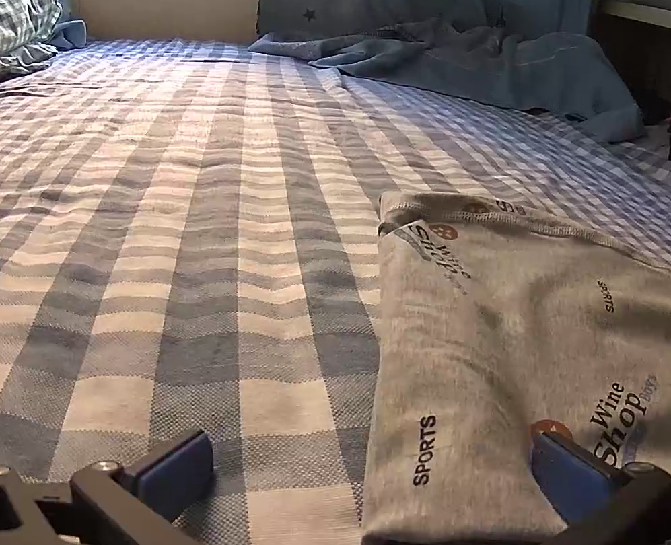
- How far is point column 116, row 260 from me, looking through this camera?
(a) 36 cm
(b) 24 cm
(c) 53 cm
- (b) 24 cm
- How far is the grey printed pants at pixel column 556, row 337 from me, looking through this camera?
(a) 20 cm
(b) 39 cm
- (a) 20 cm
- How far is the bed at pixel column 112, row 229 from me, looking through this camera?
(a) 27 cm
(b) 52 cm
- (a) 27 cm
